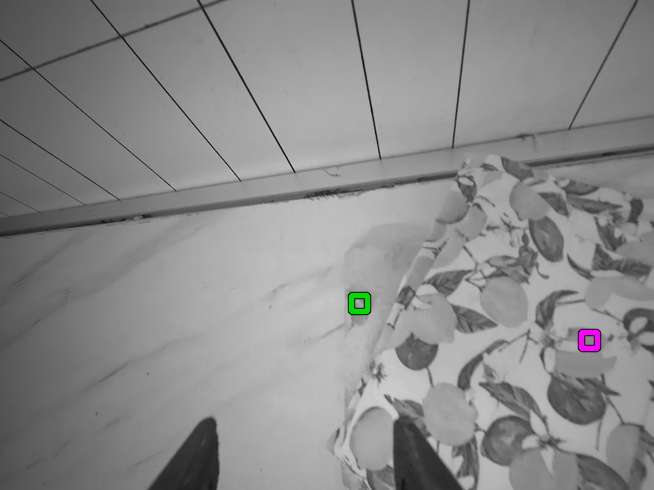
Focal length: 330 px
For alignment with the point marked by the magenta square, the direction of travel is right.
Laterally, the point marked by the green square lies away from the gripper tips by 1.4 inches right.
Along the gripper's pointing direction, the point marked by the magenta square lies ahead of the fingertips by 2.1 inches.
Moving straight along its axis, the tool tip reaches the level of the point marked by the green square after 4.4 inches.
